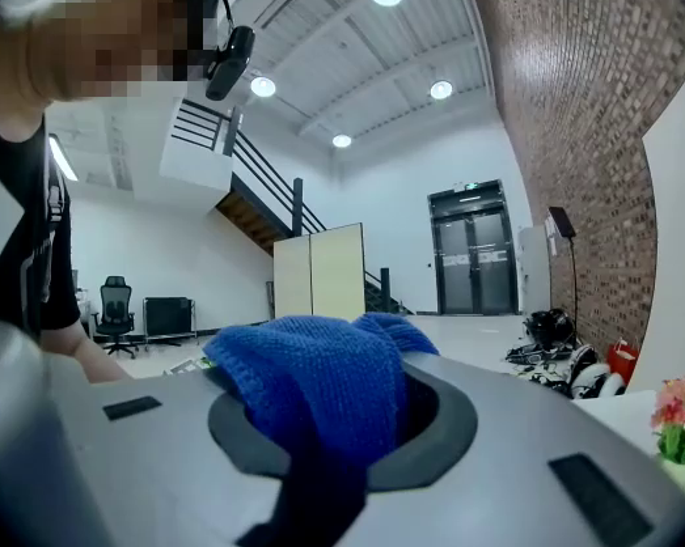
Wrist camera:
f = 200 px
From where this photo was taken, how far away is the spot at 397,81? Use feet. Number only.
11.6

Estimate the real-world distance between the spot at 291,93 and the spot at 296,285. Use feet. Number only.
16.4

Which is the more faraway one, the spot at 473,121 or the spot at 296,285?
spot at 473,121

Who is nearer to the camera, the spot at 211,283 or the spot at 356,113?
spot at 211,283

How far does the spot at 415,195 lie from the point of view of this shot? Use feet. Number only.
16.1

